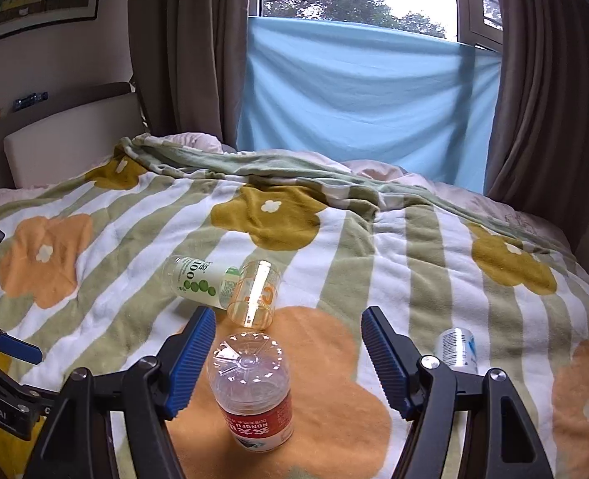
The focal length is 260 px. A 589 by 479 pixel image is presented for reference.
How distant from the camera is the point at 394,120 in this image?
33.70 inches

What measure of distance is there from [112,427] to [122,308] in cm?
19.4

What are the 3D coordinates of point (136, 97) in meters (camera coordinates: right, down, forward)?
(-0.706, -0.650, 0.857)

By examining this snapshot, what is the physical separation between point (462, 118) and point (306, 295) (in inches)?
36.53

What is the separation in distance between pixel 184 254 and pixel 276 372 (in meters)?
0.333

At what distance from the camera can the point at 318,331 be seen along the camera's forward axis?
12.40 inches

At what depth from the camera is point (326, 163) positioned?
0.714m

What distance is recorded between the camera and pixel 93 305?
0.315 metres

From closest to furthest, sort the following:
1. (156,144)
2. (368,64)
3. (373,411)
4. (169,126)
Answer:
1. (373,411)
2. (156,144)
3. (368,64)
4. (169,126)

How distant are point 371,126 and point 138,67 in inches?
42.37

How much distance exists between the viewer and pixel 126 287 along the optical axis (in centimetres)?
35.8

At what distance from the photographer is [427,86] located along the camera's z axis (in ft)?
2.433

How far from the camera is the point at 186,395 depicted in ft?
0.232

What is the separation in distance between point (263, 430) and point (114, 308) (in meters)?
0.309

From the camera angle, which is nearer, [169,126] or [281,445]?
[281,445]

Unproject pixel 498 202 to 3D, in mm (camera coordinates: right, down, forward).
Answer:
(752, -141, 706)

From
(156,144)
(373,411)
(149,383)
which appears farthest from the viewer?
(156,144)

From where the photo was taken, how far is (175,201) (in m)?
0.558

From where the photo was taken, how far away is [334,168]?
0.647 metres

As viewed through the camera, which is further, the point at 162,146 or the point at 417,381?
the point at 162,146

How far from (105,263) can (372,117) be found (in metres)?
0.973

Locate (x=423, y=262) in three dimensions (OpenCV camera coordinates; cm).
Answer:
(22.5, 3.8, 40.4)

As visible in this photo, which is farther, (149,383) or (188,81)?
(188,81)
